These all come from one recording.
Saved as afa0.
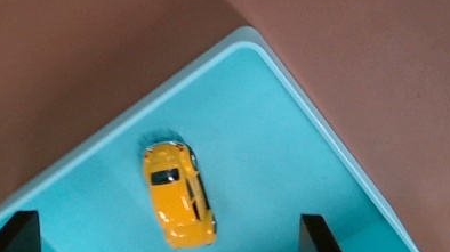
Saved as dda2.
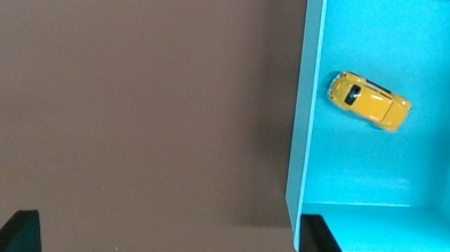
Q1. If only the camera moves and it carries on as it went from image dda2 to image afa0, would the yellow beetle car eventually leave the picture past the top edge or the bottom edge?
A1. The bottom edge.

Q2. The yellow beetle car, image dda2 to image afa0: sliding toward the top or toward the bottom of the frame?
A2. Toward the bottom.

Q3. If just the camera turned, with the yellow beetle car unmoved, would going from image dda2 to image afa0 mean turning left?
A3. No.

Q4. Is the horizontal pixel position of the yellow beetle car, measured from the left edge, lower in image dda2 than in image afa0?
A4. No.

